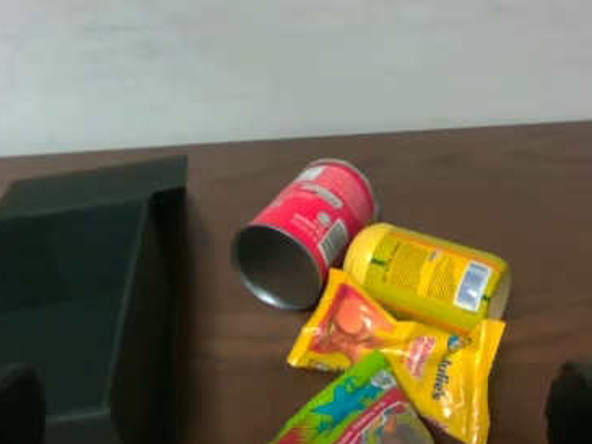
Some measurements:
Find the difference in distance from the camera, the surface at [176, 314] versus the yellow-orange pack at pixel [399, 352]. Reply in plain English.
Depth difference is 9.3 centimeters.
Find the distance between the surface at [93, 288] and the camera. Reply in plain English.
Somewhere near 38.8 centimeters.
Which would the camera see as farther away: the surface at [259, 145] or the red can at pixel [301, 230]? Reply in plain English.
the surface at [259, 145]
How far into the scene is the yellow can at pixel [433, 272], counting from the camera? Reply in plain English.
It's 30.4 centimeters away.
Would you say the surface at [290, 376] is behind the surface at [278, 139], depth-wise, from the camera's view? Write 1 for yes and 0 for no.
0
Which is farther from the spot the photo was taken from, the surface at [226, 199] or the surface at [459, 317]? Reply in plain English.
The surface at [226, 199] sits farther back.
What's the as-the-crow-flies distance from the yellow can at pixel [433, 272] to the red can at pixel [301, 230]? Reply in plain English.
Looks like 8.6 centimeters.
